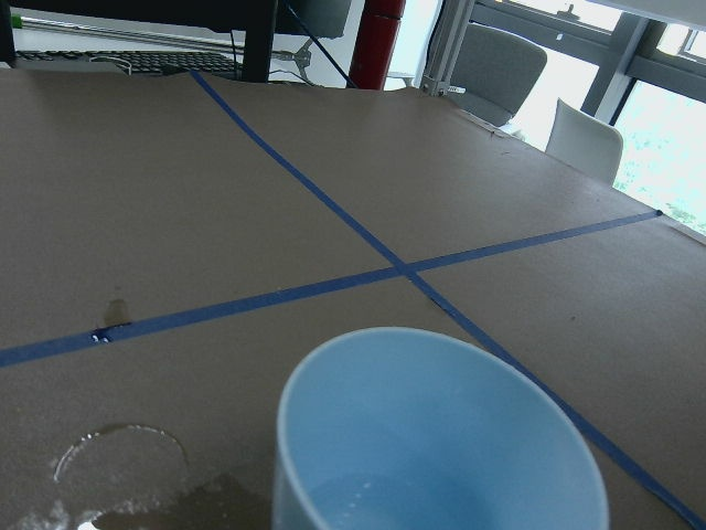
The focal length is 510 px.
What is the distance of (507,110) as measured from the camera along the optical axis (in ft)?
6.286

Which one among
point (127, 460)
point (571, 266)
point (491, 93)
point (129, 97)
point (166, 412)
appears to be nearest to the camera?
point (127, 460)

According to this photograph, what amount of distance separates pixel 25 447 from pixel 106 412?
0.094 feet

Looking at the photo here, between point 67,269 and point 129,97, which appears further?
point 129,97

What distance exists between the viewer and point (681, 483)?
0.793 feet

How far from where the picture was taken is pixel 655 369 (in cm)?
31.6

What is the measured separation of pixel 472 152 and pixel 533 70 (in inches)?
56.85

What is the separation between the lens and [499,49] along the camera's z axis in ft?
6.257

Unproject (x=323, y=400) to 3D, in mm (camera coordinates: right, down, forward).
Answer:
(-9, 40, 147)

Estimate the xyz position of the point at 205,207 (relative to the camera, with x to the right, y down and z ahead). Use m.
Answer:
(-0.103, -0.039, 0.356)

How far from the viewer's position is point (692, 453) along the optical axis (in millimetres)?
260

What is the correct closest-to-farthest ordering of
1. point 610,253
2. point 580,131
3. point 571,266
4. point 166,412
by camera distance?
point 166,412 → point 571,266 → point 610,253 → point 580,131

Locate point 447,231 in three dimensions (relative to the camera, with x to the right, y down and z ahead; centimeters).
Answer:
(7.6, -2.6, 41.3)

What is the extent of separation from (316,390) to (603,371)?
228mm

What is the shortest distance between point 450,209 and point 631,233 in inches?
7.82

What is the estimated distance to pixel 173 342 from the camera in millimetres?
242

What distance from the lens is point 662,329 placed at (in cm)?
36.0

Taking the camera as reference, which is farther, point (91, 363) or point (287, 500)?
point (91, 363)

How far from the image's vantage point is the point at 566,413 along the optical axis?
264mm

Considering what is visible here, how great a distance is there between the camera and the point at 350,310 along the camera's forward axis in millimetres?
295

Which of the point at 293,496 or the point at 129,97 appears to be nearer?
the point at 293,496

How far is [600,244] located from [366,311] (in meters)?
0.276

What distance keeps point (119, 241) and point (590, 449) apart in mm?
278
